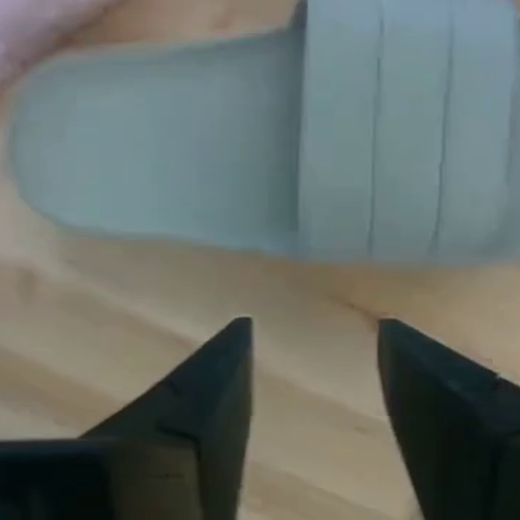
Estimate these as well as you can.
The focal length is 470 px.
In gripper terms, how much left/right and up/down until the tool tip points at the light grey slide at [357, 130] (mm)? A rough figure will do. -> right by 13 mm and up by 41 mm
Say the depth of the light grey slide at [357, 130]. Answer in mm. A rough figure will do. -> 151 mm
